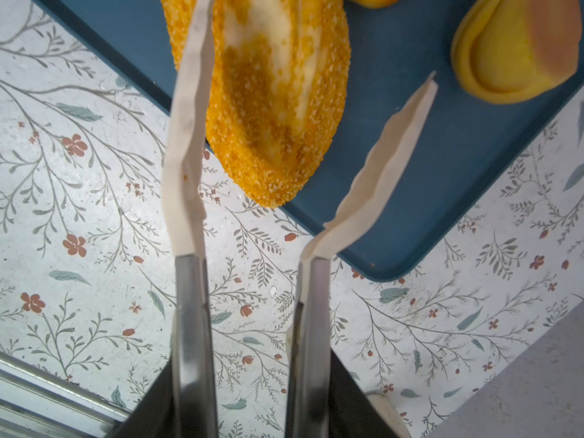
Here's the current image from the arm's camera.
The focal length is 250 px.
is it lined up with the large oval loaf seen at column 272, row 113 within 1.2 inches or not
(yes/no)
No.
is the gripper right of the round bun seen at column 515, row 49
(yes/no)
No.
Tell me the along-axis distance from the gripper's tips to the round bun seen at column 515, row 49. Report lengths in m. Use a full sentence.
The forward distance from the fingertips along the gripper's pointing direction to the round bun seen at column 515, row 49 is 0.089 metres.
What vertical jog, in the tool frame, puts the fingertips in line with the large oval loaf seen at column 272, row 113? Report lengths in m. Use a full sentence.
The up/down move of the end effector in its own frame that lines it up with the large oval loaf seen at column 272, row 113 is 0.074 metres up.
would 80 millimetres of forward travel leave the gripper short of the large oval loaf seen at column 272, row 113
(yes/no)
No.
